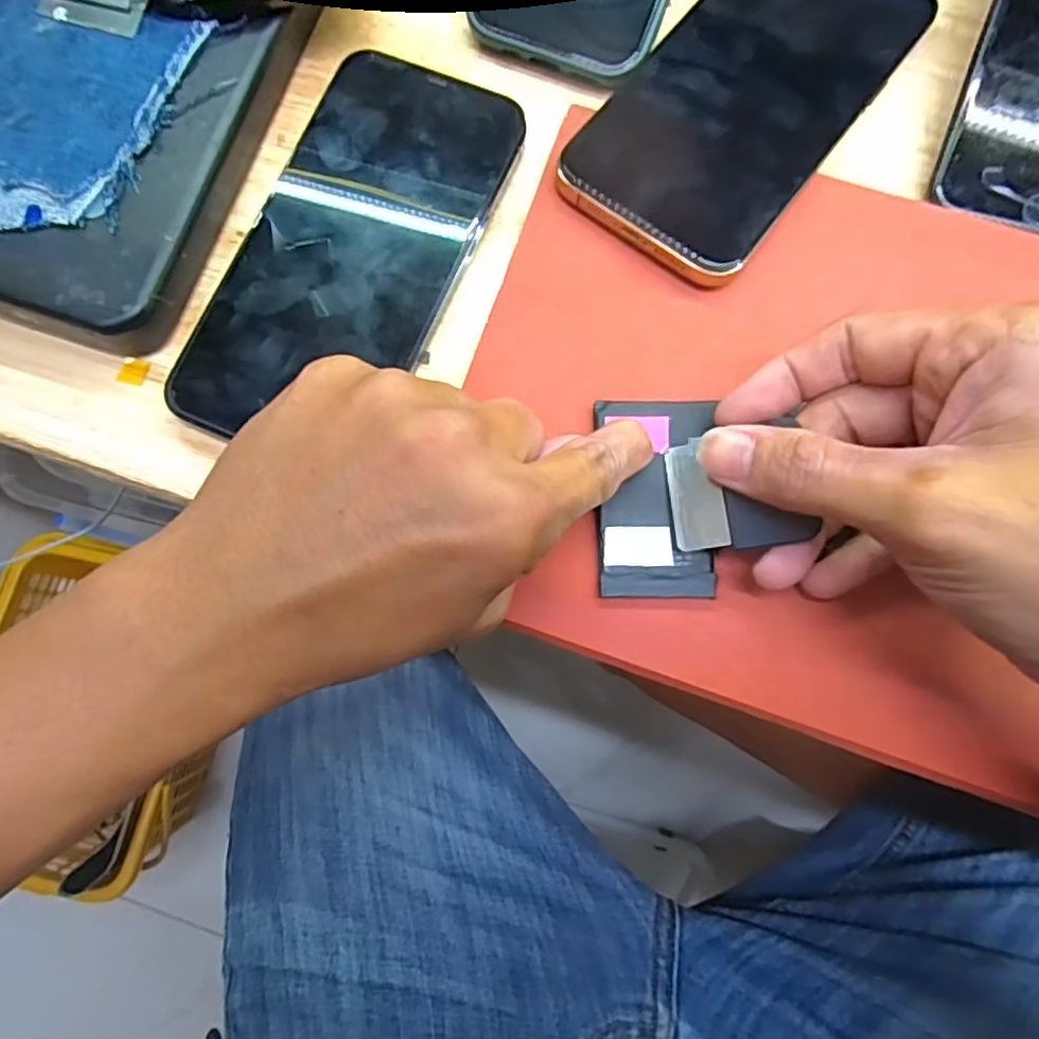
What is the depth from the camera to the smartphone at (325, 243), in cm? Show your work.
Edge pixels: (431, 69), (229, 438)
Physical size across the line of sight ≈ 15.0 cm
Size in pixels = √((431 - 229)² + (438 - 69)²) = 421 px
Focal length ≈ 650 px
Distance from the camera = focal length × physical size / size in pixels = 650 × 15.0 / 421 = 23.2 cm
